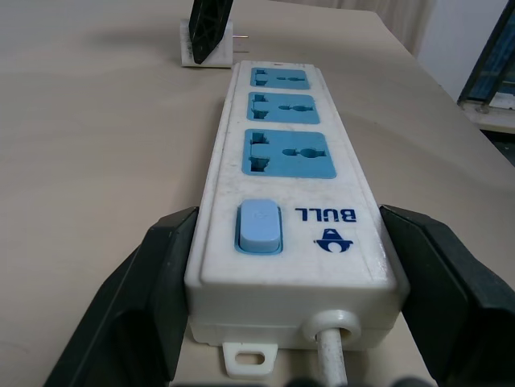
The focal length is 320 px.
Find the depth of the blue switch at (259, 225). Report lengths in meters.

Around 0.084 meters.

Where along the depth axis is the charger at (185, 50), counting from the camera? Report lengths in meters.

Around 0.251 meters.

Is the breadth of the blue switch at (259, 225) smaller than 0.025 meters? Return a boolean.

True

